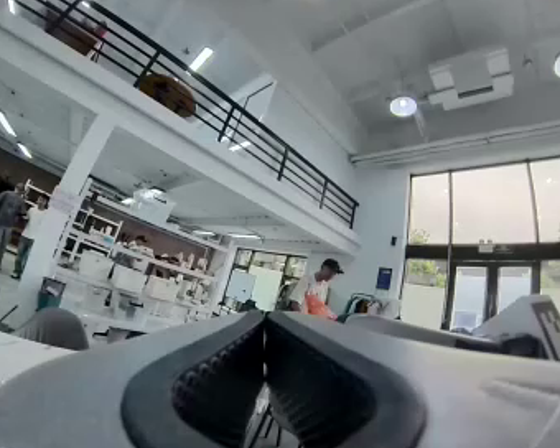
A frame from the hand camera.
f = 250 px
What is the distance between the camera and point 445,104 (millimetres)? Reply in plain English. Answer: Seen from the camera, point 445,104 lies at a depth of 4207 millimetres.
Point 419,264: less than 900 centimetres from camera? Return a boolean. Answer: True
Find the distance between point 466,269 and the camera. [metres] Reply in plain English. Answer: In camera coordinates, point 466,269 has a depth of 4.344 metres.
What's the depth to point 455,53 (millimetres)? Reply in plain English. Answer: Along the camera's viewing axis, point 455,53 is 3680 millimetres out.
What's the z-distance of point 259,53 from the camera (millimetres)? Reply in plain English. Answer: From the lens, point 259,53 is about 3836 millimetres away.
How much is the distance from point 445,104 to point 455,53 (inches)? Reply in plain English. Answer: From point 445,104 to point 455,53 it is 42.1 inches.
